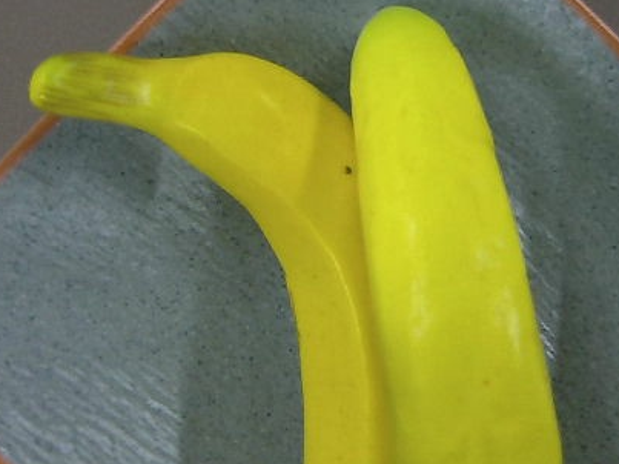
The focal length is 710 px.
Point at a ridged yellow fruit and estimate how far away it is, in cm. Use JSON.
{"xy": [466, 380], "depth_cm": 13.0}
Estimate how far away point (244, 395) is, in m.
0.219
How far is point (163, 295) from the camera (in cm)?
21.2
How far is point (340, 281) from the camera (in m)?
0.188
